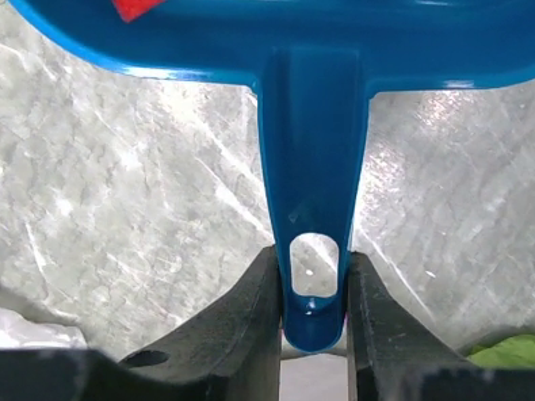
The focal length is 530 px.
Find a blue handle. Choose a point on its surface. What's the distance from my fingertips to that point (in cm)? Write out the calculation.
Where the fingertips would meet: at (321, 264), depth ≈ 14.9 cm
Blue handle: at (312, 95), depth ≈ 10.7 cm
Forward = object depth - fingertip depth = 10.7 - 14.9 = -4.2 cm
Right of the fingertips ≈ 0.0 cm
Down from the fingertips ≈ -3.9 cm
Straight-line distance = sqrt(forward^2 + right^2 + down^2) = sqrt((-4.2)^2 + 0.0^2 + (-3.9)^2) = 5.7 cm
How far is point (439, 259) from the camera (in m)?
0.216
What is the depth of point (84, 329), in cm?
24.0
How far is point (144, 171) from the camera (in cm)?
20.1
